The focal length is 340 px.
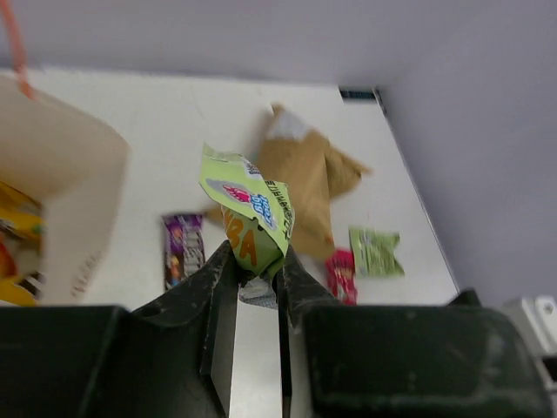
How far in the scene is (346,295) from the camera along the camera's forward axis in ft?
1.787

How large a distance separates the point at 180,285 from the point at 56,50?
51.7 centimetres

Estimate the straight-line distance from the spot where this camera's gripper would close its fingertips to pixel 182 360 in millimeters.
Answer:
99

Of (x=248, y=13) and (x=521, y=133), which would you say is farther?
(x=521, y=133)

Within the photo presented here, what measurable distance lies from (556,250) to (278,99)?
56.7cm

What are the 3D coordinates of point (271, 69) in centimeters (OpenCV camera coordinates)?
(-0.2, -27.5, 65.4)

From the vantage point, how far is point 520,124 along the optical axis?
0.609 m

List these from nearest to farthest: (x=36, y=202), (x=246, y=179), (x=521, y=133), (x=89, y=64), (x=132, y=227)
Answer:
(x=246, y=179) → (x=36, y=202) → (x=132, y=227) → (x=89, y=64) → (x=521, y=133)

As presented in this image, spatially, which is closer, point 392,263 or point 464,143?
point 392,263

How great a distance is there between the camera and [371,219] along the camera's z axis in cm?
64.6

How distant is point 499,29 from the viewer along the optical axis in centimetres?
60.7

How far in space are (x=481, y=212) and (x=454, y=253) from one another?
0.112 m

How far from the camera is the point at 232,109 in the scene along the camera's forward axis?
57.4 cm

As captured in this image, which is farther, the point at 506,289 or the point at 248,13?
the point at 506,289

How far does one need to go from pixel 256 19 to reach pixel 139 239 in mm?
373

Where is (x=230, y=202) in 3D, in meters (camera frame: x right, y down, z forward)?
(-0.013, -0.003, 0.107)

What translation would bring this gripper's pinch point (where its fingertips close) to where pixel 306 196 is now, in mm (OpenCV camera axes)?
(52, -38, 310)

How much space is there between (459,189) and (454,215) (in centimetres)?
5.9

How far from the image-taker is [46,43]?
1.483 feet

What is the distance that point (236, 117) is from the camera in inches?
22.53

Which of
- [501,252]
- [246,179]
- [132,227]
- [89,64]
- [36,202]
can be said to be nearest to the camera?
[246,179]

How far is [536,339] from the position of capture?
0.230 m

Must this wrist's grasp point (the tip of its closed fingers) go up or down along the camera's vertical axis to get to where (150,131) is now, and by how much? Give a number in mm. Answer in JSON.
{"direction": "up", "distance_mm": 134}

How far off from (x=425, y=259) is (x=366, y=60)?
43.4cm

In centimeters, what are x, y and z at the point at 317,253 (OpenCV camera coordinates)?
(6.8, 6.2, 51.1)

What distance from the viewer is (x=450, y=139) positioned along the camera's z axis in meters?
0.716

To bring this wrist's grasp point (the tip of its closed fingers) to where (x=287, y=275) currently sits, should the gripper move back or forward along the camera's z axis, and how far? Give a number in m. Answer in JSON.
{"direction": "back", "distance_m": 0.047}
